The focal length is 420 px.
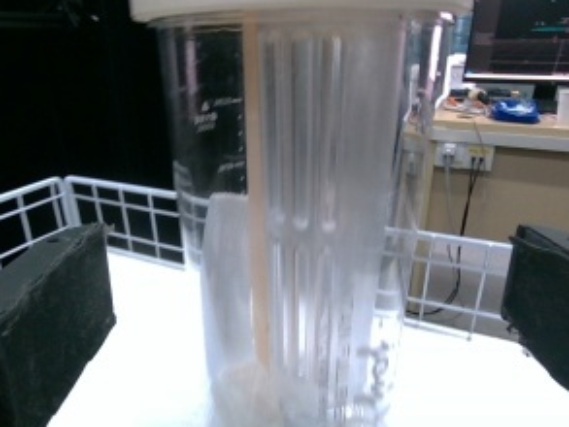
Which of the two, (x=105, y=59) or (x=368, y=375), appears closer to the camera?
(x=368, y=375)

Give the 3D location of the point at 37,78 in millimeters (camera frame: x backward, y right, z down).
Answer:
(-1259, -755, -413)

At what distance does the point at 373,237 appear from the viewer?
10.9 centimetres

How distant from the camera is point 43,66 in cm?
126.8

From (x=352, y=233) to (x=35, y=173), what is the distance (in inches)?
56.97

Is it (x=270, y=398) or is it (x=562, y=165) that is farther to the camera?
(x=562, y=165)

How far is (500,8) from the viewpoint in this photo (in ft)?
5.19

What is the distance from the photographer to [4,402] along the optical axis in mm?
58

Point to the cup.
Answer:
(298, 222)

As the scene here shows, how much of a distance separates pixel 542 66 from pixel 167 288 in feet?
5.89

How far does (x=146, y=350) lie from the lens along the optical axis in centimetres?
21.0

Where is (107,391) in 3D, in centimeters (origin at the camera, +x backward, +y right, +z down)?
(-18.5, -7.9, 7.9)

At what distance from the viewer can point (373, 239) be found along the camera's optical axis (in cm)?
11.0

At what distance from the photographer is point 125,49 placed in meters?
1.28

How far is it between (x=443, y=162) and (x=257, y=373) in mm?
1412

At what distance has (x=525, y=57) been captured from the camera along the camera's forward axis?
161.1 cm

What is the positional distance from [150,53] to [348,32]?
1446mm

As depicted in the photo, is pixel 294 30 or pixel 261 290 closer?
pixel 294 30
